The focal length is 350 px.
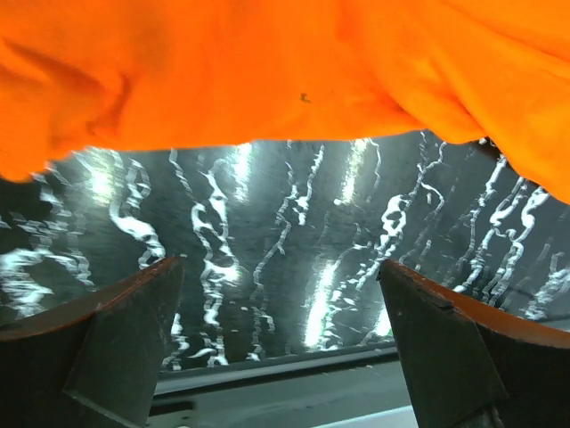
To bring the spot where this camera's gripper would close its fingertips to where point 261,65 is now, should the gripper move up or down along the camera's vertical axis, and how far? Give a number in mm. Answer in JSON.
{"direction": "up", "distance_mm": 106}

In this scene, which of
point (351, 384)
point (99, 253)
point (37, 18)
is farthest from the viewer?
point (351, 384)

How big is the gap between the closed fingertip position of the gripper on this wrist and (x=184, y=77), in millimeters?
118

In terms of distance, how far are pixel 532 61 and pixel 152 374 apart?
1.018ft

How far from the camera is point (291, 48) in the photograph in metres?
0.196

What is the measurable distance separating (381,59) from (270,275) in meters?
0.194

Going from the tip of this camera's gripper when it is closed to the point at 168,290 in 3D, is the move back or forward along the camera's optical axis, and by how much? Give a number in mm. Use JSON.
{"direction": "back", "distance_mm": 20}

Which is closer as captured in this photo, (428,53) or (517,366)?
(517,366)

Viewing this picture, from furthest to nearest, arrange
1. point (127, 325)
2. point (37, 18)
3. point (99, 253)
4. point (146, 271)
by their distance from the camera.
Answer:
1. point (99, 253)
2. point (37, 18)
3. point (146, 271)
4. point (127, 325)

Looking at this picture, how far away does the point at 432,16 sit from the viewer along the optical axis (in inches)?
8.30

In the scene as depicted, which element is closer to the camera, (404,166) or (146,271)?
(146,271)

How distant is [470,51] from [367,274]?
20.9cm

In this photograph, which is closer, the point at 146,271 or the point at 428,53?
the point at 146,271

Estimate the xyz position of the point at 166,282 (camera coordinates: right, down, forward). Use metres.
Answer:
(-0.044, 0.024, 0.126)

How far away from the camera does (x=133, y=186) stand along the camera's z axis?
0.774ft

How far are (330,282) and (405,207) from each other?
0.100m

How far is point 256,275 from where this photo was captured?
0.309 meters

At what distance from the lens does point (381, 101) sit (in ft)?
0.777

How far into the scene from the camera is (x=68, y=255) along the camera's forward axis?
0.250 metres

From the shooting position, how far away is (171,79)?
0.621ft

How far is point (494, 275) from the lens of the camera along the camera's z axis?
41.2 cm

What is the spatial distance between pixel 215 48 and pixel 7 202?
0.541 ft

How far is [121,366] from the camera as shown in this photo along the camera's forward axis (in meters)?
0.093

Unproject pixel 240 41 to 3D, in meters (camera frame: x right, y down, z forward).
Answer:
(-0.025, -0.095, 0.187)

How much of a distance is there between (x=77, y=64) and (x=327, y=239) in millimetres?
219

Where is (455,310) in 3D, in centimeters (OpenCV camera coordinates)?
(4.3, 2.4, 8.8)

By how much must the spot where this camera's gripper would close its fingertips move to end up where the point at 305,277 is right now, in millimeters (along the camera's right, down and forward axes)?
(20, 37, 178)
